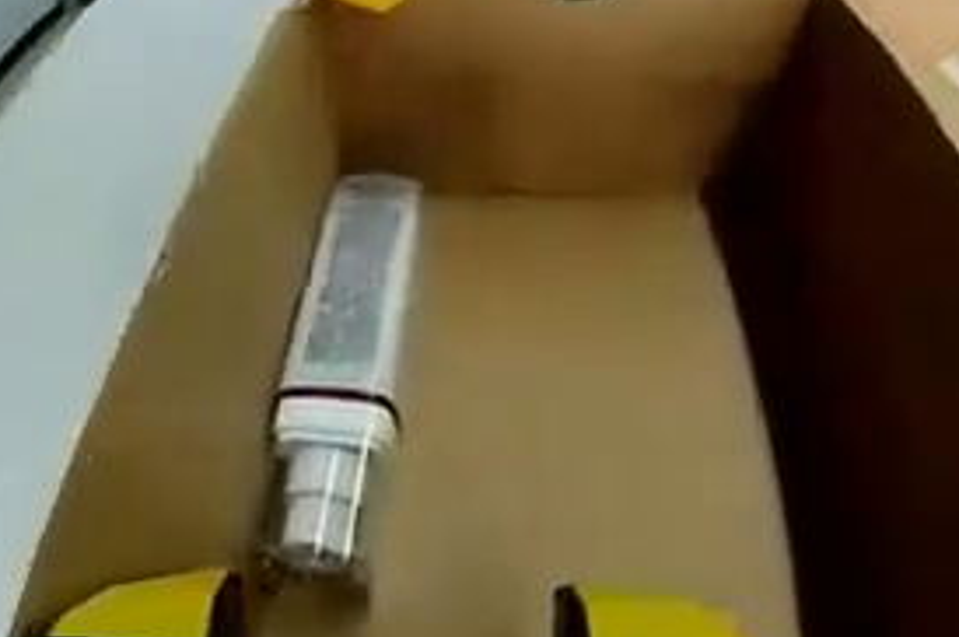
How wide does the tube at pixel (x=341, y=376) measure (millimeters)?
27 mm.
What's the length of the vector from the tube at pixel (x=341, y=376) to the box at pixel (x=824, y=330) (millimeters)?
131 mm.
